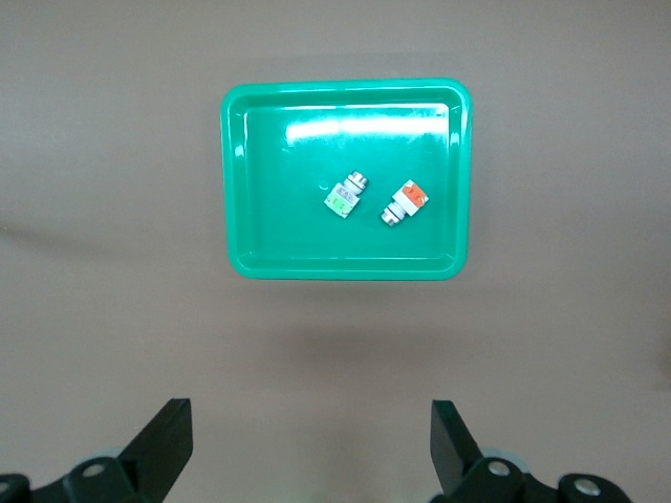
the green tray real width:
13.0 inches
the green tray camera distance:
22.3 inches
